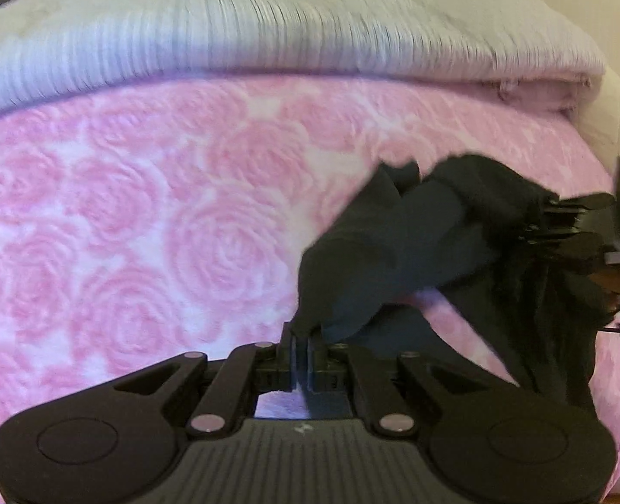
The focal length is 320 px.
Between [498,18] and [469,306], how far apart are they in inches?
26.51

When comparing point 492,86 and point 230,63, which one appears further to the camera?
point 492,86

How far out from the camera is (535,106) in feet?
1.995

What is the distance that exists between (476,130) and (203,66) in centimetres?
43.6

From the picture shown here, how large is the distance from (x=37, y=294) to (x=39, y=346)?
50mm

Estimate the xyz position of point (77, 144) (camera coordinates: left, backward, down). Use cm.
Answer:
(25.9, -28.0, -12.3)

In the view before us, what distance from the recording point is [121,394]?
6.1 cm

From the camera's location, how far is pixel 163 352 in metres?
0.229

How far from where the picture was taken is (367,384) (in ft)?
0.246

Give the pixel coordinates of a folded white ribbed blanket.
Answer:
[265, 42]

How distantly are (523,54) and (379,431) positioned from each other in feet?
2.527

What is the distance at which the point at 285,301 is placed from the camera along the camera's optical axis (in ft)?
0.893

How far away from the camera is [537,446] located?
0.043 m

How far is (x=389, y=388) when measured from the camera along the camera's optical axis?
0.237ft

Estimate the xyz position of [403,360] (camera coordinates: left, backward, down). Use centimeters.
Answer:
(-2.7, -8.7, 3.1)

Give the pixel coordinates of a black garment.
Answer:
(395, 245)

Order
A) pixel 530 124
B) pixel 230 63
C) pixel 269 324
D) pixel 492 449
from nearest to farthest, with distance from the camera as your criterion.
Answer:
pixel 492 449
pixel 269 324
pixel 230 63
pixel 530 124

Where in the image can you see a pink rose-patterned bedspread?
(135,218)

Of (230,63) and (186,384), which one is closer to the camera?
(186,384)

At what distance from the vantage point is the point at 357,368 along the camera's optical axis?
8.5 centimetres
